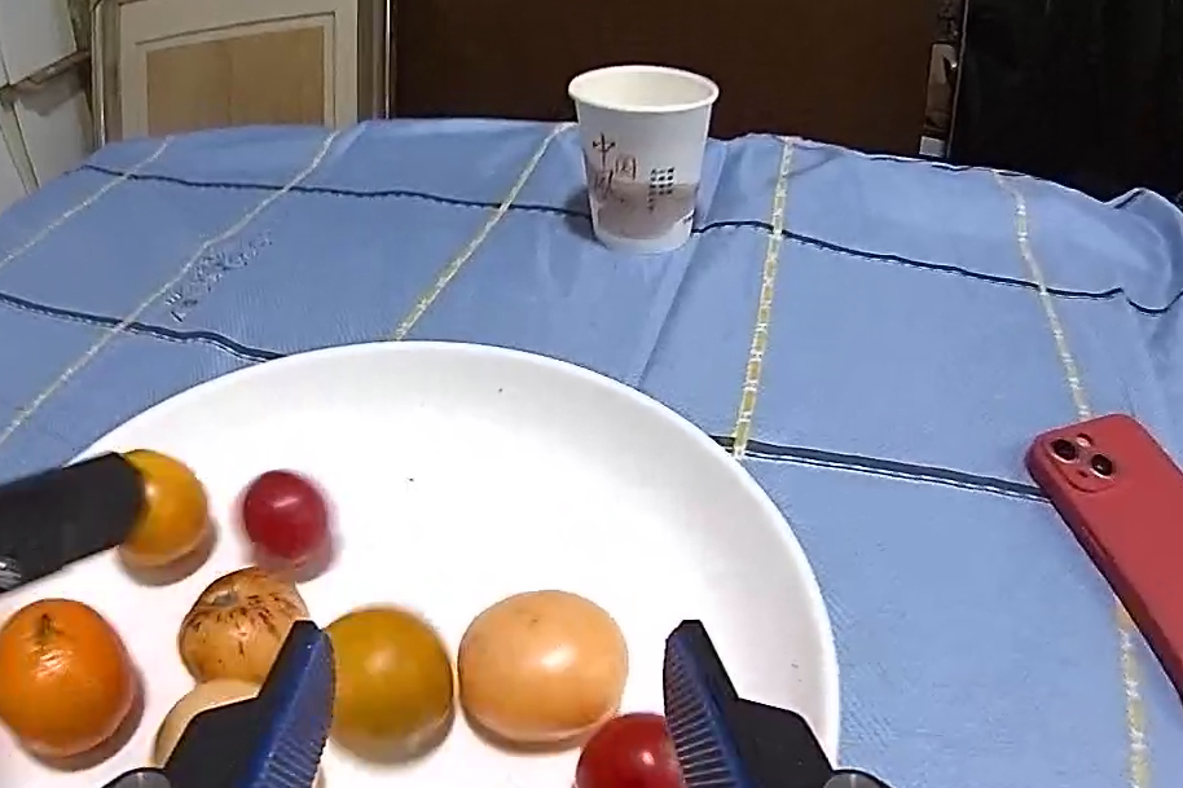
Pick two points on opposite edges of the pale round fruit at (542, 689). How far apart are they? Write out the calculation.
Real size ≈ 4.0 cm
Endpoints: (542, 590), (542, 745)
Size in the image = 745 - 590 = 155 px
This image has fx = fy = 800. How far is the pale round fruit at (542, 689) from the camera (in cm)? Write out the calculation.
Distance from the camera = focal length · real size / size in the image = 800 · 4.0 / 155 = 20.6 cm
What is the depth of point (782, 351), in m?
0.332
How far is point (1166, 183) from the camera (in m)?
0.815
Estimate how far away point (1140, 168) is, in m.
0.824
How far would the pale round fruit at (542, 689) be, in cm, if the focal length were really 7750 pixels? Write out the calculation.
Distance from the camera = focal length · real size / size in the image = 7750 · 4.0 / 155 = 200.0 cm
